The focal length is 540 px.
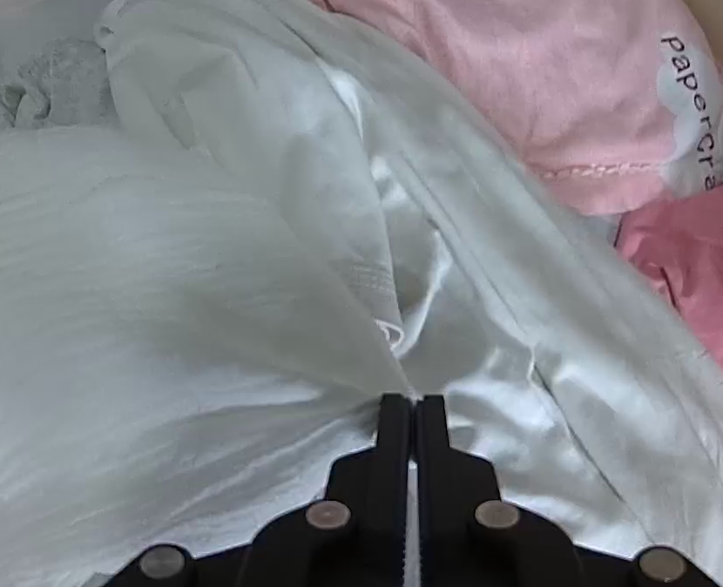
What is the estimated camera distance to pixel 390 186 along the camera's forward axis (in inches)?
7.31

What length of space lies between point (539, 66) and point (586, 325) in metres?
0.212

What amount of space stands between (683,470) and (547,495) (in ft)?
0.210

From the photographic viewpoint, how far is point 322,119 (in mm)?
194

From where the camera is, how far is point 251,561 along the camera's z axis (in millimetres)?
69

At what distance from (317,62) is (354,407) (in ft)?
0.444

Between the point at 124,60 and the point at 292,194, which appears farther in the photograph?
the point at 124,60

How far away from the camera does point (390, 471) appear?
95mm

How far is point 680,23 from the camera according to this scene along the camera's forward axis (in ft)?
1.153

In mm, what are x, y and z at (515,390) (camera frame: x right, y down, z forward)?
(49, 31, 165)

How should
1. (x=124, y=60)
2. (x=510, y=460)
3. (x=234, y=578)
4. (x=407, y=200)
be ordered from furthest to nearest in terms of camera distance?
1. (x=124, y=60)
2. (x=407, y=200)
3. (x=510, y=460)
4. (x=234, y=578)

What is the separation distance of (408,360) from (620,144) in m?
0.256

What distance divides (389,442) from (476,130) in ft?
0.503

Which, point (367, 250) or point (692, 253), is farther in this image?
point (692, 253)

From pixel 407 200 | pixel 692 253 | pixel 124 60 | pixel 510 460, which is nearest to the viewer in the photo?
pixel 510 460

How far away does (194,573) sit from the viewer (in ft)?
0.234

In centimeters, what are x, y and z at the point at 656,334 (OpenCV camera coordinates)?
(12.2, 1.8, 19.9)

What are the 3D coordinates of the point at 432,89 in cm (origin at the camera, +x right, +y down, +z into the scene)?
(3.0, -8.9, 22.1)

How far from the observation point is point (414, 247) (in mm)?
178

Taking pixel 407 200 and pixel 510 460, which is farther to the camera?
pixel 407 200

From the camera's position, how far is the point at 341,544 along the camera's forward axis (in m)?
0.076

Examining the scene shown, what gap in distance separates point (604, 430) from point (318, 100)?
0.520 feet

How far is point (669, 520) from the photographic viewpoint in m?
0.154
